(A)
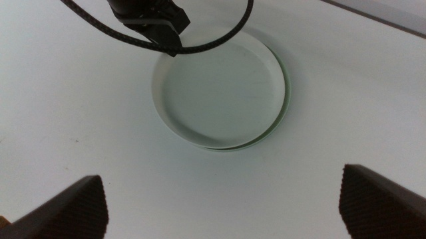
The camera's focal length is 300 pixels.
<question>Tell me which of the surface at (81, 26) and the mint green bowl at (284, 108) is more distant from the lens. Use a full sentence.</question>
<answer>Between the surface at (81, 26) and the mint green bowl at (284, 108), the greater distance from the camera belongs to the surface at (81, 26).</answer>
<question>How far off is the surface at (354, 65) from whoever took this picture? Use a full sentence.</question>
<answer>In this image, the depth of the surface at (354, 65) is roughly 43.4 centimeters.</answer>
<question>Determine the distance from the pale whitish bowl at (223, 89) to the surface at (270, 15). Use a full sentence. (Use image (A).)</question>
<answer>Between the pale whitish bowl at (223, 89) and the surface at (270, 15), the distance is 15.2 centimeters.</answer>
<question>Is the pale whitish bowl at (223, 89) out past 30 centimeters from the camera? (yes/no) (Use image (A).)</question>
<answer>yes</answer>
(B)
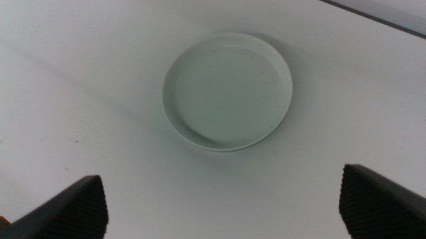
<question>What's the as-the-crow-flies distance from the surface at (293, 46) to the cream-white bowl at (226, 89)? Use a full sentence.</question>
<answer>The direct distance between the surface at (293, 46) and the cream-white bowl at (226, 89) works out to 12.4 centimeters.</answer>
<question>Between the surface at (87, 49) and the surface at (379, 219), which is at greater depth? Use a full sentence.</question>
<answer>Of the pair the surface at (87, 49) and the surface at (379, 219), the one farther out is the surface at (87, 49).</answer>
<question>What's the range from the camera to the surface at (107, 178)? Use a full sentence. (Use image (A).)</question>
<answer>The surface at (107, 178) appears at a camera distance of 41.8 centimeters.</answer>
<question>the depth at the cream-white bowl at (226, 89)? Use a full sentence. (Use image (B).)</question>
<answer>The depth of the cream-white bowl at (226, 89) is 44.3 centimeters.</answer>
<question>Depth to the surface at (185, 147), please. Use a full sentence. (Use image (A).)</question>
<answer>The surface at (185, 147) is at a depth of 42.1 centimeters.</answer>
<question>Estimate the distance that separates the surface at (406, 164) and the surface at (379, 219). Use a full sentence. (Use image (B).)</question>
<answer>A string stretched from the surface at (406, 164) to the surface at (379, 219) would measure 34.2 centimeters.</answer>
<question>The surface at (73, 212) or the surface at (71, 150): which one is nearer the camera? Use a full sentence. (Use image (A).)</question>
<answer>Weighing the surface at (73, 212) against the surface at (71, 150) for camera distance, the nearer is the surface at (73, 212).</answer>
